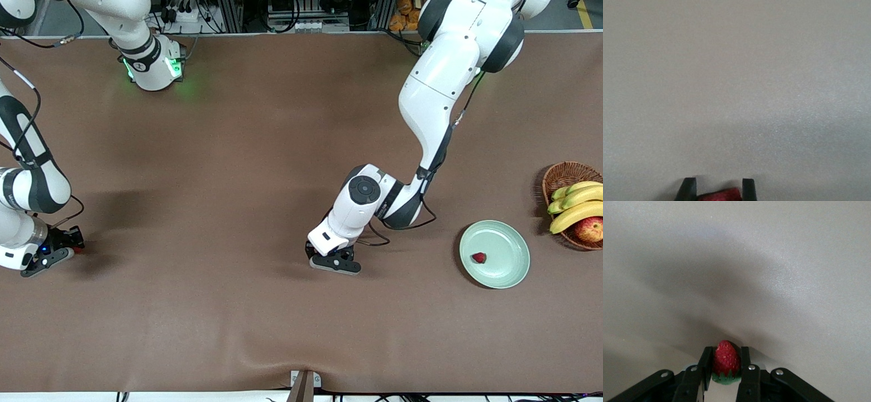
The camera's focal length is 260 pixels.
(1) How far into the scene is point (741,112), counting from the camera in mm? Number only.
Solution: 175
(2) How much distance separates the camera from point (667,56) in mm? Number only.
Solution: 173
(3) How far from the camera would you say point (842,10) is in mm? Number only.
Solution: 207
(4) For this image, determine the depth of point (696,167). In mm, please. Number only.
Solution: 162
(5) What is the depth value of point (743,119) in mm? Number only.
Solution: 174
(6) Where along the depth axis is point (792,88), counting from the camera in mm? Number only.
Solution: 185
